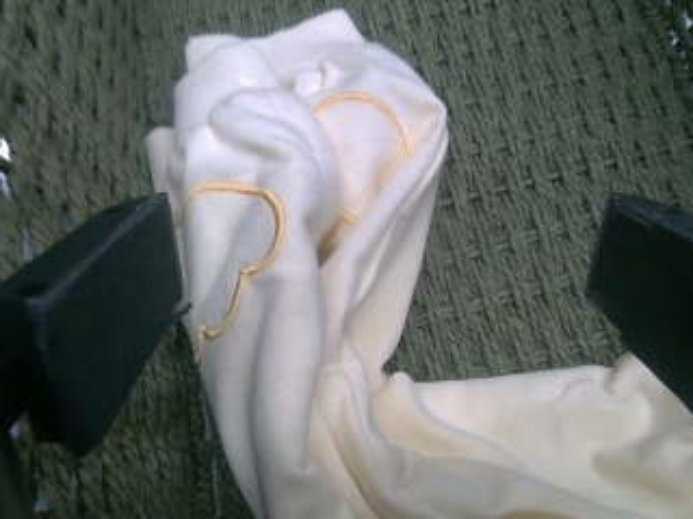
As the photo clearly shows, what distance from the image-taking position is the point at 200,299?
0.146m

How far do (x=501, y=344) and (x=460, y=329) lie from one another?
0.017m

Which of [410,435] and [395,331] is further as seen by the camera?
[395,331]

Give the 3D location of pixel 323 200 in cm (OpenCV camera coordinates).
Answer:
(-0.8, -2.0, 15.7)

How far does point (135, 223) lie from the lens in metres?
0.079

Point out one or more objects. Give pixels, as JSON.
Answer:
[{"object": "cream cloth", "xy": [328, 282]}]

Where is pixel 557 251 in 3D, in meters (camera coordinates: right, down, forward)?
(0.089, -0.003, 0.196)

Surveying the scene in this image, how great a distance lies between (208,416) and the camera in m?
0.188

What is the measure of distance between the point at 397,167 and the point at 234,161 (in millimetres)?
62

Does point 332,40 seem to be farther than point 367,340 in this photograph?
Yes

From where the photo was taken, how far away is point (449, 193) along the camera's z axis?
207mm

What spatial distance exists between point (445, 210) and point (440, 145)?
1.24 inches

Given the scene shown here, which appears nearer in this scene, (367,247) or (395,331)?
(367,247)

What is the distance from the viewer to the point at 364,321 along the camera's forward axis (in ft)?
0.584

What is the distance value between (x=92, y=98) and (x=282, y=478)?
140mm

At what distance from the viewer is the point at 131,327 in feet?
0.253

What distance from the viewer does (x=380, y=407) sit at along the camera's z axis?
0.165 meters

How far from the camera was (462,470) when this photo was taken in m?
0.132
